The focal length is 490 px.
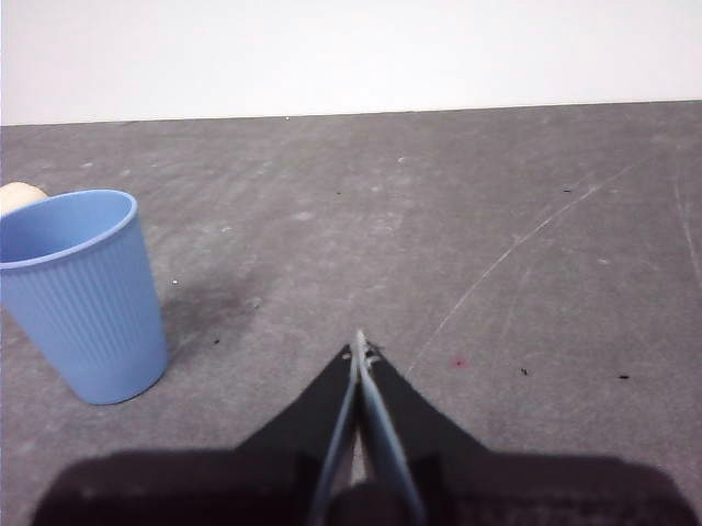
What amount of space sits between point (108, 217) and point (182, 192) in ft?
0.882

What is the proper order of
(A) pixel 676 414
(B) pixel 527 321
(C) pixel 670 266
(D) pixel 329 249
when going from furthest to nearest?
1. (D) pixel 329 249
2. (C) pixel 670 266
3. (B) pixel 527 321
4. (A) pixel 676 414

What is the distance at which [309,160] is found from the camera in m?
0.598

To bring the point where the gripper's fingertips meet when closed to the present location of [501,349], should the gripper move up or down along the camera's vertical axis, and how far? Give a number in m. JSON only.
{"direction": "down", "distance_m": 0.027}

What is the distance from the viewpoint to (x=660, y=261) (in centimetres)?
35.7

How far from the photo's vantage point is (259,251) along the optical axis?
0.426m

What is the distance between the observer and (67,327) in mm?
254

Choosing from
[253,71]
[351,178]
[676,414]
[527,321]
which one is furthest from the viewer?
[253,71]

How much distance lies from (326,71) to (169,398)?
1.842ft

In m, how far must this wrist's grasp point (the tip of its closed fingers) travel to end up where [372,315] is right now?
0.206

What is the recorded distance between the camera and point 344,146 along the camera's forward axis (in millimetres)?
628

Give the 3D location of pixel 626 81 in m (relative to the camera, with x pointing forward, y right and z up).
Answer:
(0.650, 0.349, 0.236)

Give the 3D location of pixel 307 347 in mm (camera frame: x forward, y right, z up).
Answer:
(317, -33, -55)

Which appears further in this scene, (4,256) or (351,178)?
(351,178)

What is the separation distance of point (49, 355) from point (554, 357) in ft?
0.923

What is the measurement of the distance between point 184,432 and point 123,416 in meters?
0.042

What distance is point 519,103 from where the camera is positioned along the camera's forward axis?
2.272ft

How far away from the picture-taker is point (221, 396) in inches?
11.39

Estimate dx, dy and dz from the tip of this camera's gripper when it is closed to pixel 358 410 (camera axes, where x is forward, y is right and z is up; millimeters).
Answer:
(-16, 0, -9)

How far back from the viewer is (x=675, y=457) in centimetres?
22.9

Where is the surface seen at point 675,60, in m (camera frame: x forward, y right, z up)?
(0.625, 0.398, 0.254)

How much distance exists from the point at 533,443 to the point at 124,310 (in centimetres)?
22.1

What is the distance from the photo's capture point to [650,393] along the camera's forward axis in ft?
0.855

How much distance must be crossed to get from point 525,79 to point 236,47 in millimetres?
413

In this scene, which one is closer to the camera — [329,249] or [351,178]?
[329,249]

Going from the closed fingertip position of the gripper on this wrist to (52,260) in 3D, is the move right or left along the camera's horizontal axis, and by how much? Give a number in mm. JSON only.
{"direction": "left", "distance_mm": 143}

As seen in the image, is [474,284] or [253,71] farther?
[253,71]
